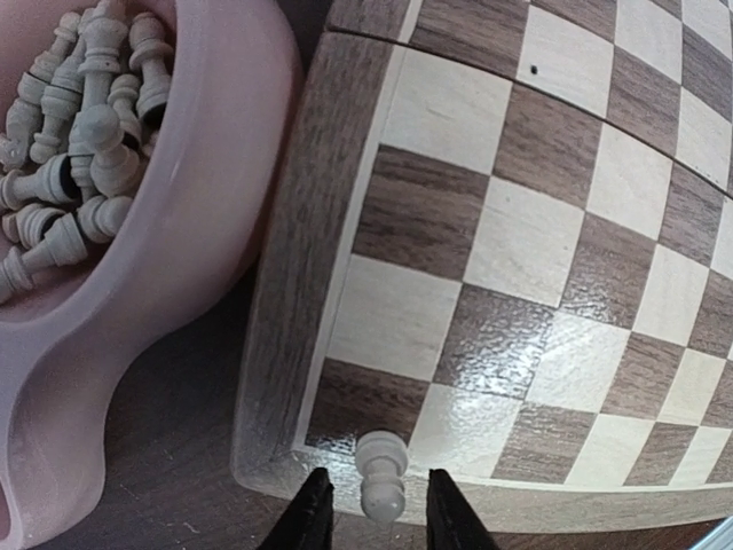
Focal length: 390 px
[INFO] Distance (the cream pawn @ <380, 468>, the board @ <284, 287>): 55 millimeters
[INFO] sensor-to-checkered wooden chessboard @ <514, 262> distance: 101 millimeters
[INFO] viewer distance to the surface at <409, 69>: 92 millimeters
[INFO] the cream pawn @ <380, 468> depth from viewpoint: 95 millimeters
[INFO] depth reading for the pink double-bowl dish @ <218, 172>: 82 millimeters
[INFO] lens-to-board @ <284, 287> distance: 101 millimeters
